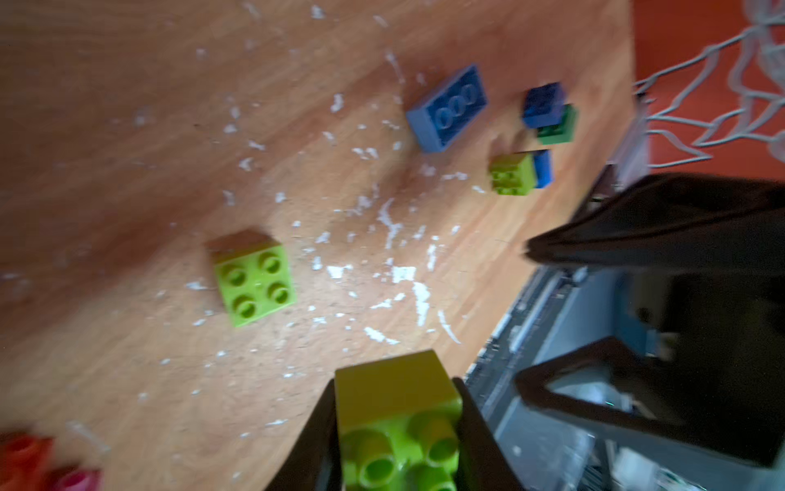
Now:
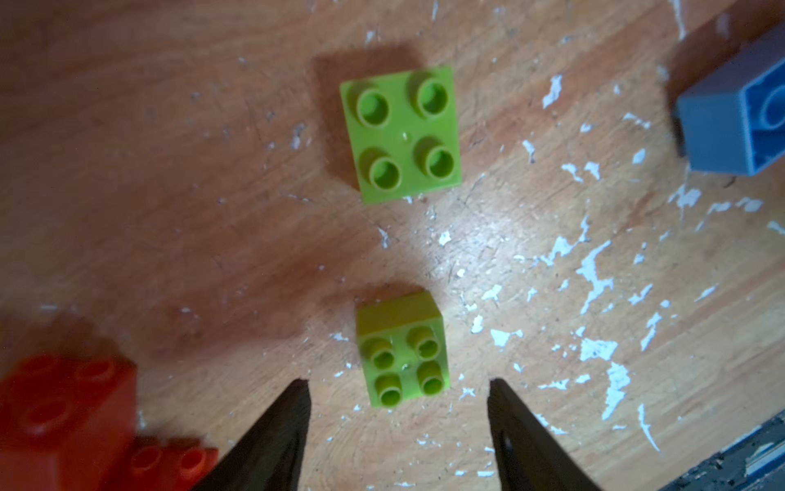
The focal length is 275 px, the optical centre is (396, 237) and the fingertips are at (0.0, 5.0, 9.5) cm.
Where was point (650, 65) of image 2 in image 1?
[389, 94]
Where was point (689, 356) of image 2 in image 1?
[458, 272]
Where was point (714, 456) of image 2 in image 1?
[492, 342]
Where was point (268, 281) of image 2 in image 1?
[114, 240]
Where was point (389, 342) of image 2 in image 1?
[242, 266]
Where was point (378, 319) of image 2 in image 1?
[231, 256]
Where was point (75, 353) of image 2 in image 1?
out of view
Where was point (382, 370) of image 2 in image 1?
[238, 288]
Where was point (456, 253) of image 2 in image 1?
[291, 208]
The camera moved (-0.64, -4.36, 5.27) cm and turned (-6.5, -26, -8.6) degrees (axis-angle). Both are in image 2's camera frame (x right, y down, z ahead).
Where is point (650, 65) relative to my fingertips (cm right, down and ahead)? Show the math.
Match in image 1: (389, 94)
Lens distortion: small
With the camera's turn undone = (389, 94) rotated by (6.5, 26, 8.6) degrees = (556, 41)
Shift in x = 556 - 650 = -94 px
Pixels from centre = 556 - 396 = 160 px
Depth = (focal length * move right - pixels from centre * move ahead) / shift = (275 * (-0.64) - 160 * 5.27) / (-94) = (-176 - 843.2) / (-94) = -1019.2 / (-94) = 10.8 cm
Right of the camera ≈ 10.0 cm
Down from the camera ≈ -6.3 cm
Offset = (right, down, depth) - fingertips = (10.0, -6.3, 10.8) - (0.0, 5.0, 9.5) = (10.0, -11.3, 1.3) cm
Between the fingers? no
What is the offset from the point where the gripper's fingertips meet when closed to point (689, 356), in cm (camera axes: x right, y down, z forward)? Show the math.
Match in image 1: (458, 272)
Lens distortion: small
With the camera's turn undone = (458, 272) rotated by (6.5, 26, 8.6) degrees = (608, 267)
Shift in y = 267 - 356 = -89 px
Pixels from centre = 267 - 237 = 30 px
Depth = (focal length * move down - pixels from centre * move ahead) / shift = (275 * (-4.36) - 30 * 5.27) / (-89) = (-1199 - 158.1) / (-89) = -1357.1 / (-89) = 15.2 cm
Right of the camera ≈ 16.2 cm
Down from the camera ≈ 6.3 cm
Offset = (right, down, depth) - fingertips = (16.2, 6.3, 15.2) - (0.0, 5.0, 9.5) = (16.2, 1.3, 5.7) cm
Between the fingers? no
